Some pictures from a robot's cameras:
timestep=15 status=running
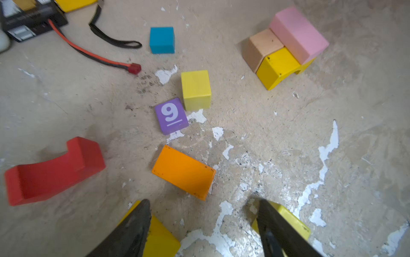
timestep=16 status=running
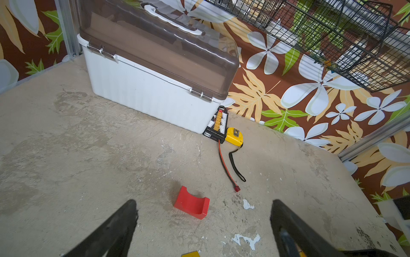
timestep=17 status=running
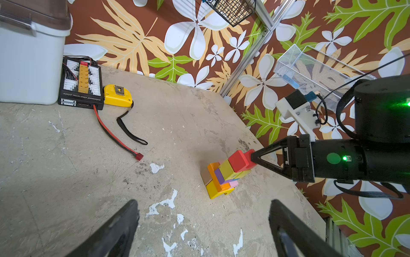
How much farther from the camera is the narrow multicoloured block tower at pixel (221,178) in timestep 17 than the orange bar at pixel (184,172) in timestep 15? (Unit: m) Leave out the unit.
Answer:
0.154
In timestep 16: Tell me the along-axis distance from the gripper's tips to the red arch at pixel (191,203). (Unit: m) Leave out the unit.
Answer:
0.128
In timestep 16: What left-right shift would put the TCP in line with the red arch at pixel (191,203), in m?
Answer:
left by 0.021
